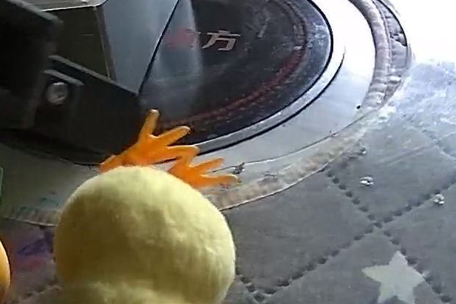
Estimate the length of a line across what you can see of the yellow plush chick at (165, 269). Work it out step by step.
Actual span ≈ 4.8 cm
Opposite edges: (55, 263), (234, 273)
Span in pixels = √((234 − 55)² + (273 − 263)²) = 179 px
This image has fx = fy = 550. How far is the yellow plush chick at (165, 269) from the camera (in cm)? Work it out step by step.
Distance from the camera = focal length × actual span ÷ span in pixels = 550 × 4.8 ÷ 179 = 14.7 cm
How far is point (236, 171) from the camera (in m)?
0.239
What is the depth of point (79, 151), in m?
0.269
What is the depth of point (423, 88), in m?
0.262
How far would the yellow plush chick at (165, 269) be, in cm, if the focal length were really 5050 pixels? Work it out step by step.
Distance from the camera = focal length × actual span ÷ span in pixels = 5050 × 4.8 ÷ 179 = 135.4 cm
